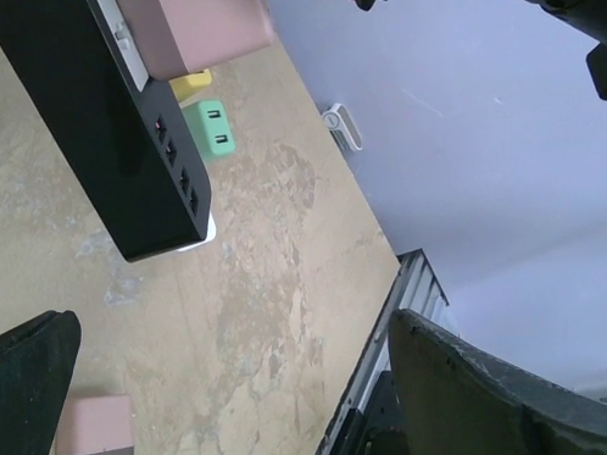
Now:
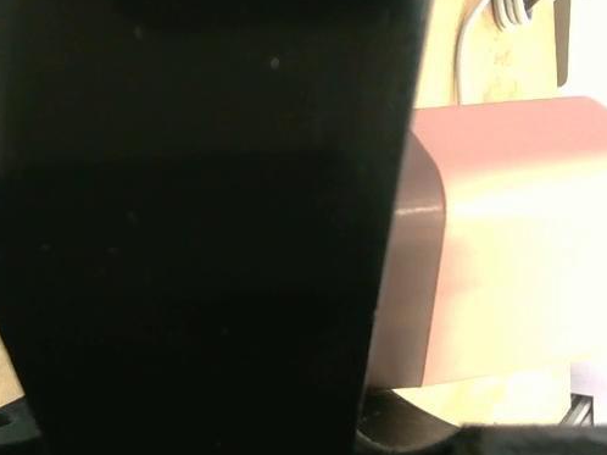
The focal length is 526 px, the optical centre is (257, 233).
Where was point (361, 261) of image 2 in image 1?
out of view
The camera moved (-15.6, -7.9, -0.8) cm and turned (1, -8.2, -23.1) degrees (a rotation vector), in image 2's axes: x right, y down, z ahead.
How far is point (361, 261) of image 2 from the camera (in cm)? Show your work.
Same point in image 1: out of view, so can't triangulate
Depth ≈ 4.3 cm
